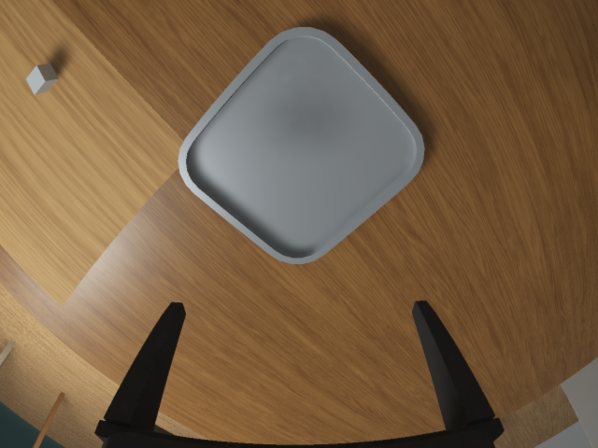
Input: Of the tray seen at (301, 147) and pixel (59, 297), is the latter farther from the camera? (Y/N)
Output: Y
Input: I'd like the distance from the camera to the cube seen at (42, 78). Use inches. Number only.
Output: 8.9
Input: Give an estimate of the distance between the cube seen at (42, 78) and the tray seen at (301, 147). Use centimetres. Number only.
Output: 27.4
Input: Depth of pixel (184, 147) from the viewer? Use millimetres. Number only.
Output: 275
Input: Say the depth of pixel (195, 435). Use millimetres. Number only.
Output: 1871
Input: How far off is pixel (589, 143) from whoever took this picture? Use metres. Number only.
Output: 0.266
